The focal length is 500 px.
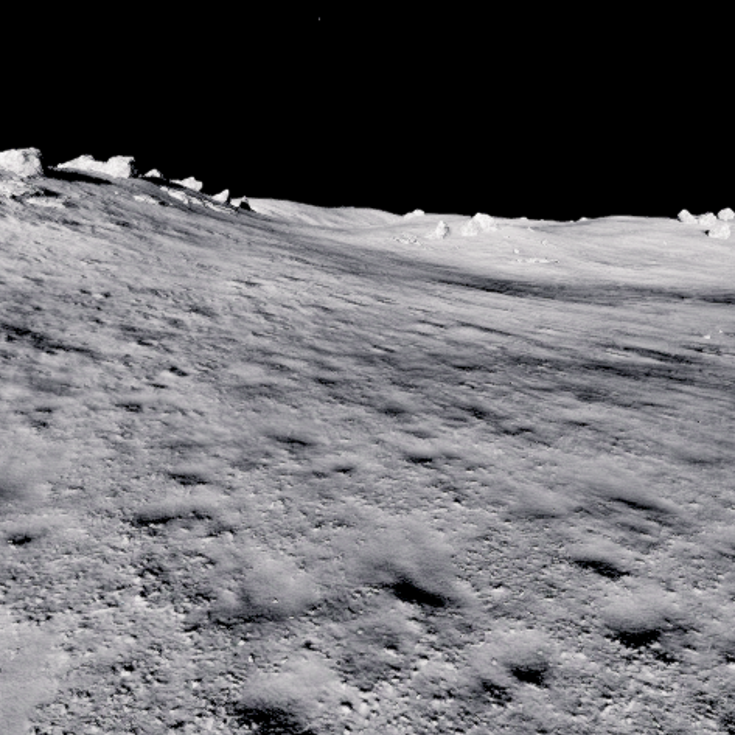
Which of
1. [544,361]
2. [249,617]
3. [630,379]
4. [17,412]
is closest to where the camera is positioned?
[249,617]

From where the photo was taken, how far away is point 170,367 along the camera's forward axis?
488 inches

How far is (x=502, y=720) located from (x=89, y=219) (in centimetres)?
3711

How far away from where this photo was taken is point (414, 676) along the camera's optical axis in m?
4.75

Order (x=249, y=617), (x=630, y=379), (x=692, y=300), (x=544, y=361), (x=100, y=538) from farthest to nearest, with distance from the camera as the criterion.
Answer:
(x=692, y=300) → (x=544, y=361) → (x=630, y=379) → (x=100, y=538) → (x=249, y=617)

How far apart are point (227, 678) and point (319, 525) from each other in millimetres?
2277

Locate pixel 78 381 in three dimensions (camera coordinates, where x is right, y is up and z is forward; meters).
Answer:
(-6.11, -0.24, 11.21)

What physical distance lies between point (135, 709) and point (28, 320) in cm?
1402

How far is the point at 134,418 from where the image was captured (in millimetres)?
9690

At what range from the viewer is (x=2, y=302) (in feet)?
55.1

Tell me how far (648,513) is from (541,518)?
174 centimetres

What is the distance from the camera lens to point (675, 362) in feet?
53.3

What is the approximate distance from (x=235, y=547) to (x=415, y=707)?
9.31 ft

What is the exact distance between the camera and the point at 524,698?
4.56 metres

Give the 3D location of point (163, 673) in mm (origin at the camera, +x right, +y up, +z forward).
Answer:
(-1744, -2638, 4757)

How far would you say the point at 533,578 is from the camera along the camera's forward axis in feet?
19.6

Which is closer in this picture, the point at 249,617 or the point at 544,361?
the point at 249,617

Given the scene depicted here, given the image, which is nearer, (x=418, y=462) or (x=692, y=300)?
(x=418, y=462)

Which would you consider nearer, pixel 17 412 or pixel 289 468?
pixel 289 468

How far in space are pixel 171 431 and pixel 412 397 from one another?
5084 mm

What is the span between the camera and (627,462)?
894 cm

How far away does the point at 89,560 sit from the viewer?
609 centimetres

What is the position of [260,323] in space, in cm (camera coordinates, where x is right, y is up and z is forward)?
(-354, 153, 1702)
